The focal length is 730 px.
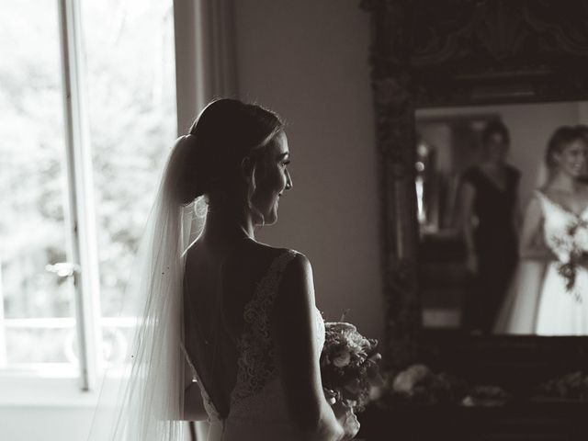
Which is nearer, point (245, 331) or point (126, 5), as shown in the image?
point (245, 331)

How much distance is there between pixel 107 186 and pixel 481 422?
2.29 meters

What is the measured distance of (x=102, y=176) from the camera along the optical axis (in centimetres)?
402

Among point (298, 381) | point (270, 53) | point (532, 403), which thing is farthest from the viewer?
point (270, 53)

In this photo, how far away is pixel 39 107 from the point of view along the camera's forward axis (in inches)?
160

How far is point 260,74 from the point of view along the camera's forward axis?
363 cm

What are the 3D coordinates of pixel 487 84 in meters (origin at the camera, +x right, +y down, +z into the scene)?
(0.87, -0.61, 3.32)

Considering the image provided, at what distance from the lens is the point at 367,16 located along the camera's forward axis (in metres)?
3.55

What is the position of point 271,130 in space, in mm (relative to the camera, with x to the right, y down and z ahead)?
(-53, -211, 1715)

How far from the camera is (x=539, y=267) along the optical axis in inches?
130

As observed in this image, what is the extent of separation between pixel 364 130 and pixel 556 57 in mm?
925

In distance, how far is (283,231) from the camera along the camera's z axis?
3.65 meters

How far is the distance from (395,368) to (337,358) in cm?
158

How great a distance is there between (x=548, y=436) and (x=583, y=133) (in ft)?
4.32

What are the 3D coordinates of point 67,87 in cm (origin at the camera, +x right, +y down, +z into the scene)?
(-117, -69, 381)

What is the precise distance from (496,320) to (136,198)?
200 cm

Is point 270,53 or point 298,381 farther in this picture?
point 270,53

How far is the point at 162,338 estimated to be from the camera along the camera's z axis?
1886mm

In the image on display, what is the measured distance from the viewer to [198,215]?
2.07m

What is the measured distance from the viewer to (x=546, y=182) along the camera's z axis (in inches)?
129

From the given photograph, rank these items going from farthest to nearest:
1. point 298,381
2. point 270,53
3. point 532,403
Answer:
point 270,53, point 532,403, point 298,381

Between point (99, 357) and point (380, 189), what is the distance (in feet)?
5.85

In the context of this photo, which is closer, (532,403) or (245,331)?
(245,331)
